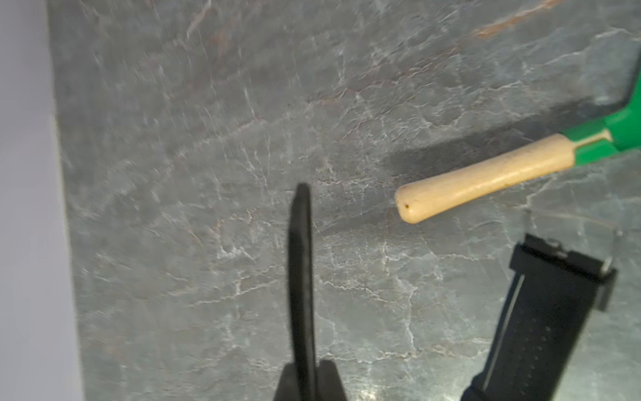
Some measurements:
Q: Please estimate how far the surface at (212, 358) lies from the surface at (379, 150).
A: ~22.0 cm.
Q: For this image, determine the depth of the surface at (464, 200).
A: ~18.8 cm.
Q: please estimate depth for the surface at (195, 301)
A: ~28.8 cm.
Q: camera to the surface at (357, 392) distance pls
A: ~24.0 cm.
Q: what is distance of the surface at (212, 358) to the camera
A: ~28.5 cm.
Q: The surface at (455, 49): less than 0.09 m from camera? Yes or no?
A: No.
